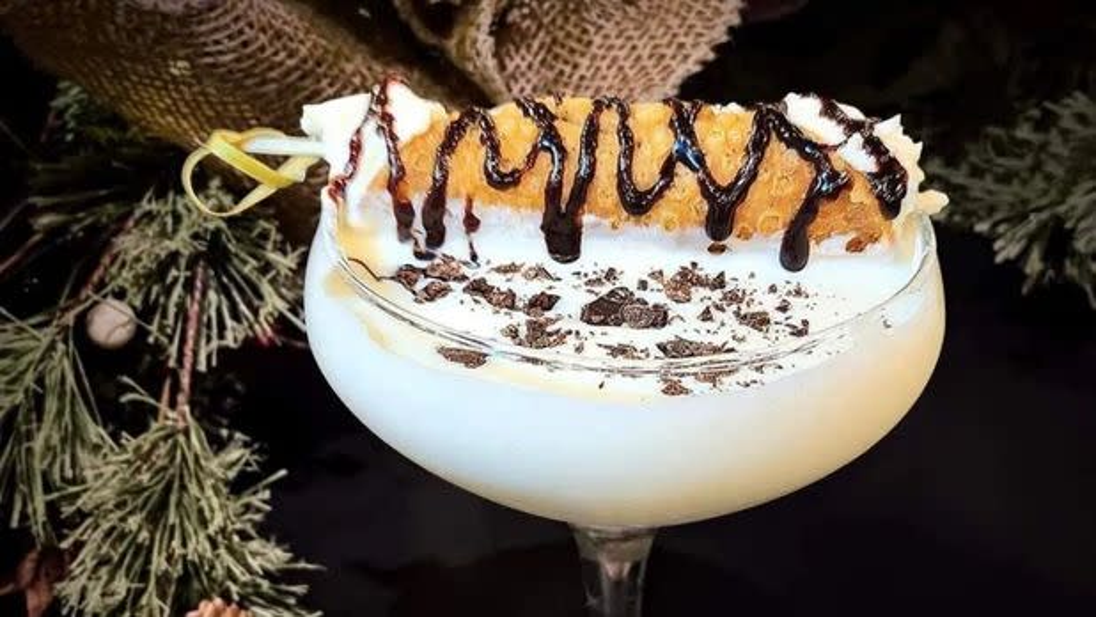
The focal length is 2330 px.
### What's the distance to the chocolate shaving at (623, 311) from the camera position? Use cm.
36.1 cm.

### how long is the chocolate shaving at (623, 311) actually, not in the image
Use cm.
1.3 cm.

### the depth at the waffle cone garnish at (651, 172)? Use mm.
378 mm.

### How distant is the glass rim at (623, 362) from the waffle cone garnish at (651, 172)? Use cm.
4.5 cm.

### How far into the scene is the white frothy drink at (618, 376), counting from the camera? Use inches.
13.7 in.

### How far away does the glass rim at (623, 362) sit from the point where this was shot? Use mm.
345 mm.

